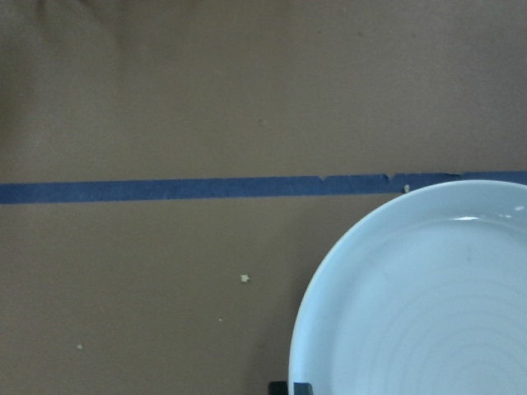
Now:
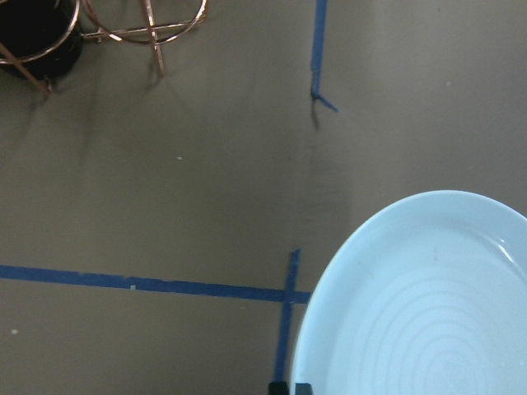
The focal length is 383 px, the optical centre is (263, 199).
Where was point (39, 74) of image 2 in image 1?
out of view
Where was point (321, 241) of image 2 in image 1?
out of view
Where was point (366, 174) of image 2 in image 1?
out of view
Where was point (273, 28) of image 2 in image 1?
out of view
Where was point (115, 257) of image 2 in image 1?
[364, 147]
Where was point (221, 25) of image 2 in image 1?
out of view
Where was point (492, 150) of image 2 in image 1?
out of view
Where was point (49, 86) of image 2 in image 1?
out of view
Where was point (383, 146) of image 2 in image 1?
out of view
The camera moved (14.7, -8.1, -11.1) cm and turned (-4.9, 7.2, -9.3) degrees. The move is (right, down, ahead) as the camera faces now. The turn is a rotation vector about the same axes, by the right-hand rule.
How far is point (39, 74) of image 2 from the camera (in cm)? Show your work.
Same point in image 1: out of view, so can't triangulate
Estimated depth ≈ 29.6 cm
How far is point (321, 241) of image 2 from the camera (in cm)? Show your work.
Same point in image 1: out of view, so can't triangulate
Estimated depth ≈ 33.4 cm
